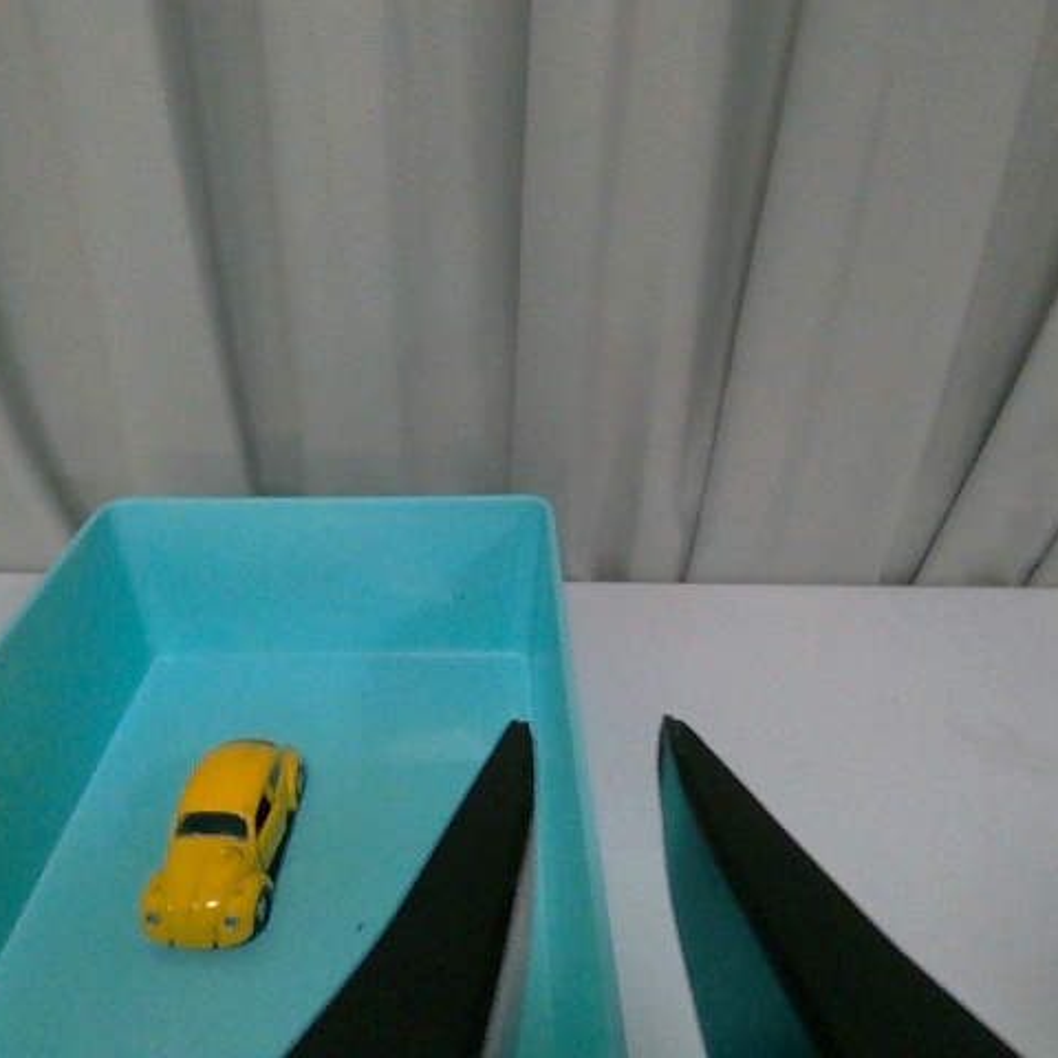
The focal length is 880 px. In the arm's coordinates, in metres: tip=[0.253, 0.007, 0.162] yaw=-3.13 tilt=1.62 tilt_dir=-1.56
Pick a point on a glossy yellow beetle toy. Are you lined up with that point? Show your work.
Glossy yellow beetle toy: pixel (228, 843)
Where the gripper would land if lowered vertically: below the image
Offset right in the image ~ -0.117 m
Offset up in the image ~ 0.183 m
Image right, in the arm's axes = (cos(yaw), sin(yaw)) = (cos(-3.13), sin(-3.13)) = (-1.000, -0.012)
Image up, in the arm's axes = (-sin(yaw), cos(yaw)) = (0.012, -1.000)
Move = offset right * image right + offset up * image up = -0.117 * (-1.000, -0.012) + 0.183 * (0.012, -1.000) = (0.119, -0.182) m
Goal = tip + move = (0.253, 0.007) + (0.119, -0.182) = (0.372, -0.175) m
Distance to move = sqrt(0.119**2 + (-0.182)**2) = 0.217 m
Lined up (within 0.02 m)? 0.217 >= 0.02, so no
